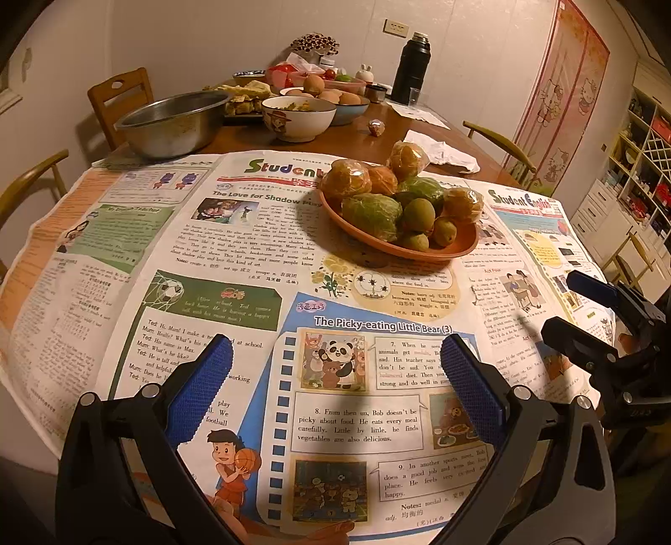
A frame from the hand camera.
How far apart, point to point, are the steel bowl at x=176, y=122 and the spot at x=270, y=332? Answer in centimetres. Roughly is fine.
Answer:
28 cm
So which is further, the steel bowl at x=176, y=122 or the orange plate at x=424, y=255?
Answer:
the steel bowl
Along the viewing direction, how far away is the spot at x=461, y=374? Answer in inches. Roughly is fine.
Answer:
3 in
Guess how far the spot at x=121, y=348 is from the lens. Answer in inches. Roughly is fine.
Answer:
5 in
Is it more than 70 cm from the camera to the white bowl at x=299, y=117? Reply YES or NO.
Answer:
NO
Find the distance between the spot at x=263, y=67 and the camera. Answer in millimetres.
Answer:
872 mm
